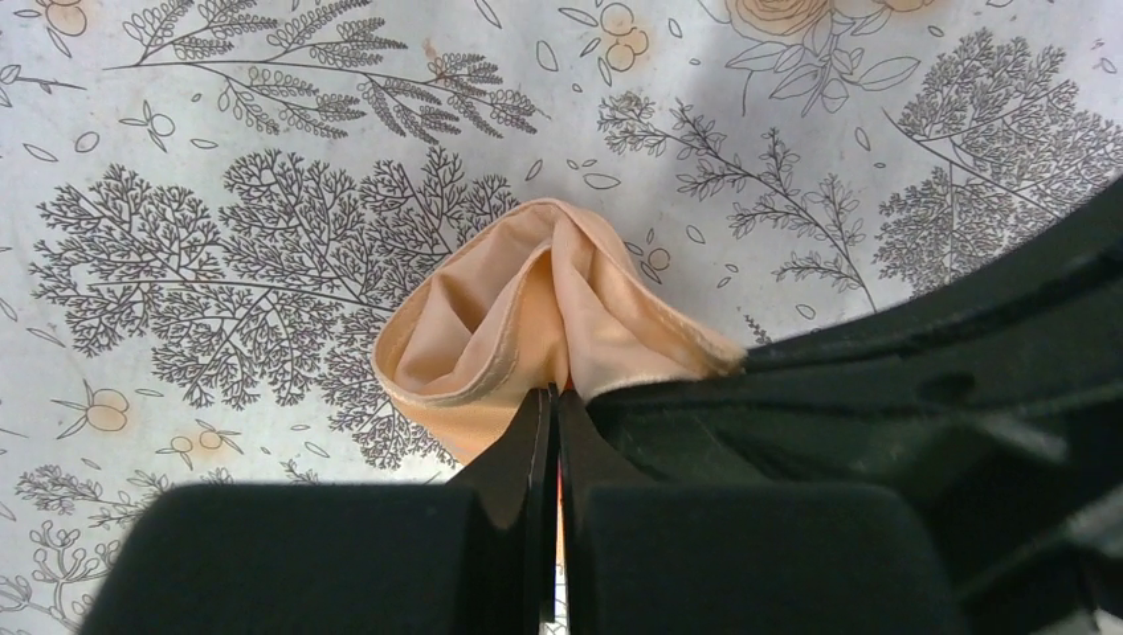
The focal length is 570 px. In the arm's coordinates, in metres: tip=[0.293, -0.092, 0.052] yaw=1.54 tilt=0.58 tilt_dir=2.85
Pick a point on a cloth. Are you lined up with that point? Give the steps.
Cloth: pixel (535, 314)
Spot straight below the gripper: (535, 341)
Offset right in the image ≈ -0.005 m
Offset up in the image ≈ 0.021 m
Image right, in the arm's axes = (cos(yaw), sin(yaw)) = (cos(1.54), sin(1.54)) = (0.031, 1.000)
Image up, in the arm's axes = (-sin(yaw), cos(yaw)) = (-1.000, 0.031)
Move = offset right × image right + offset up × image up = -0.005 × (0.031, 1.000) + 0.021 × (-1.000, 0.031) = (-0.021, -0.004) m
Target = tip + move = (0.293, -0.092) + (-0.021, -0.004) = (0.272, -0.096) m
Length of the move = √((-0.021)² + (-0.004)²) = 0.021 m
Lined up (within 0.02 m)? 0.021 ≥ 0.02, so no
